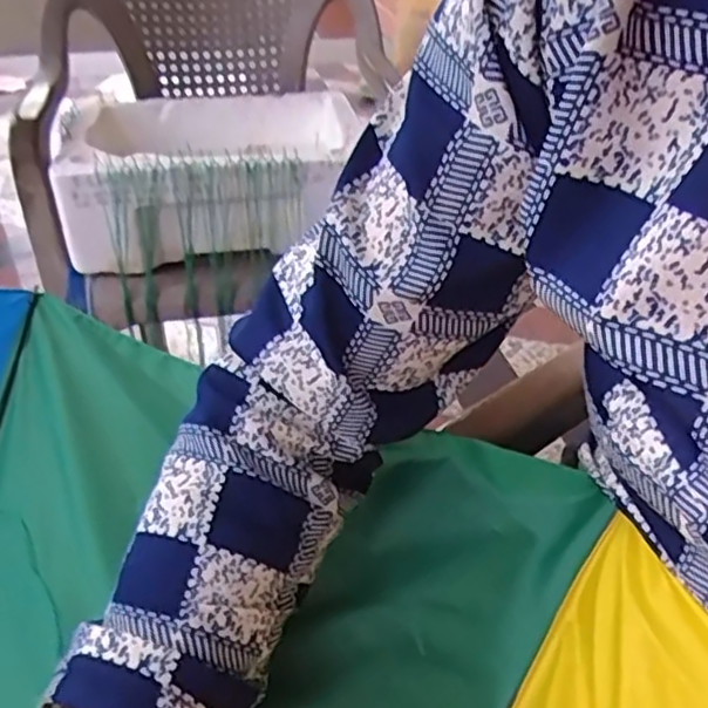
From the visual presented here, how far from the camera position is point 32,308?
0.459 metres

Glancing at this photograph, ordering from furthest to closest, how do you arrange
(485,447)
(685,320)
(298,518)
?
(485,447)
(298,518)
(685,320)

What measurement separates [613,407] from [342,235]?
114mm

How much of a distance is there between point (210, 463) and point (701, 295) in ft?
0.620

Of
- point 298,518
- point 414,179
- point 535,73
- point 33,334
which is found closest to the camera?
point 535,73

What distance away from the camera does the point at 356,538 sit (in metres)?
0.368

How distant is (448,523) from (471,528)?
0.011 m

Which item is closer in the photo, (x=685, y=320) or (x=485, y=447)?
(x=685, y=320)

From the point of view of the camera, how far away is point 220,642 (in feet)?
0.893

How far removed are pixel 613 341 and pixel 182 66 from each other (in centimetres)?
102.0

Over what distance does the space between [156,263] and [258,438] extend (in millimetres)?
648

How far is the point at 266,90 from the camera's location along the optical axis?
3.572 feet

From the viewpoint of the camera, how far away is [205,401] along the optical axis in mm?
312

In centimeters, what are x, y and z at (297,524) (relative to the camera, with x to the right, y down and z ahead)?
(-2.3, 6.9, 30.1)

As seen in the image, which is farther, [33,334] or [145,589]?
[33,334]

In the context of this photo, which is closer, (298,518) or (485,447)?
(298,518)

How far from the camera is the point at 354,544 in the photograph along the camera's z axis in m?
0.367

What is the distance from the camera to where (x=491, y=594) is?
340mm

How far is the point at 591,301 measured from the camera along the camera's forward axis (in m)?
0.219

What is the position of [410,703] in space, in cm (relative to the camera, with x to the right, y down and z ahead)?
(2.5, 15.1, 32.0)

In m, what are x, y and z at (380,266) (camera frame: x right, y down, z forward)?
(0.010, -0.032, 0.274)

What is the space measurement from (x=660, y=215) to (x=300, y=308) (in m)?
0.148

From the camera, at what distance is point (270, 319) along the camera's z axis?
310 millimetres
